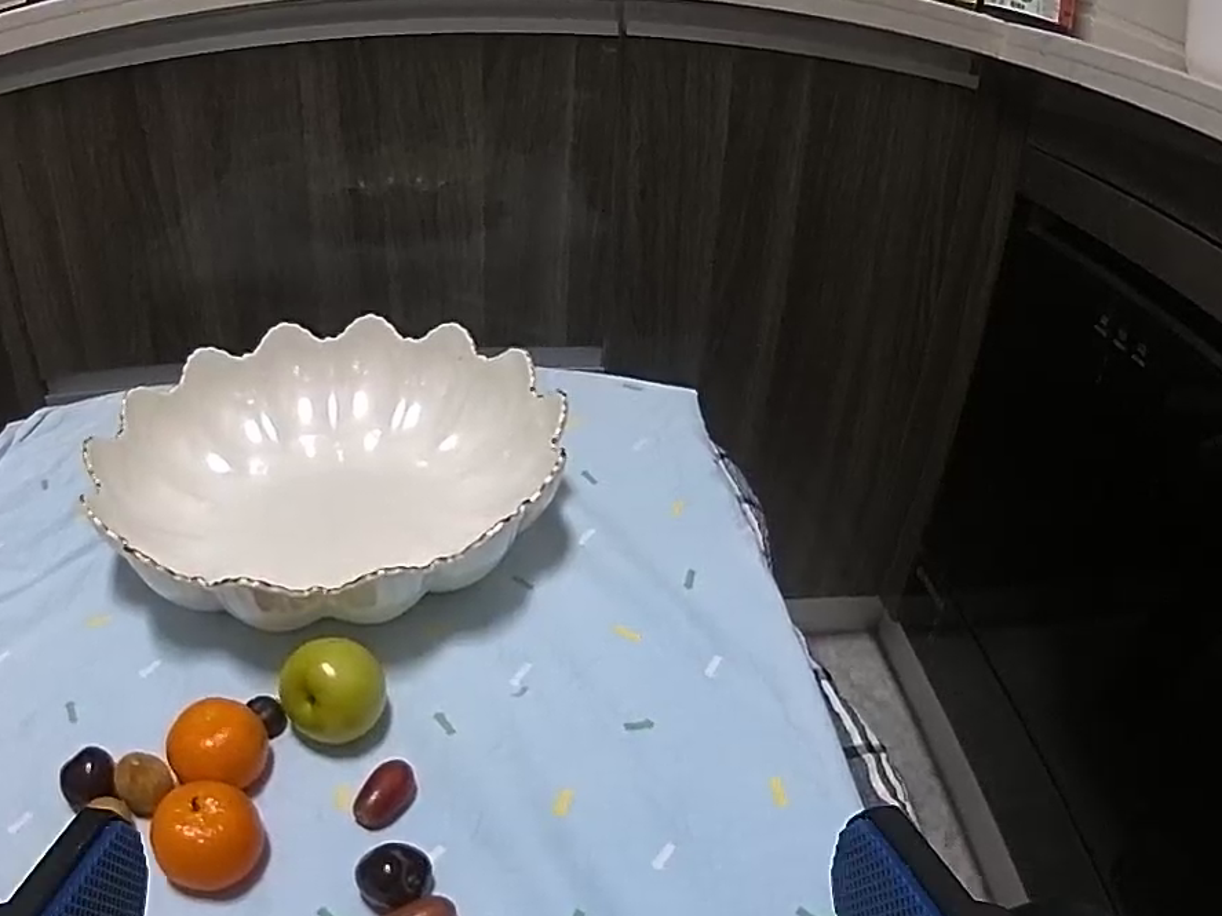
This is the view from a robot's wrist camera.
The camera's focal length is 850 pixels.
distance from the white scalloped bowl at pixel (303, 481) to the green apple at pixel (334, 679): 22 cm
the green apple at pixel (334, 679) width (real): 5 cm
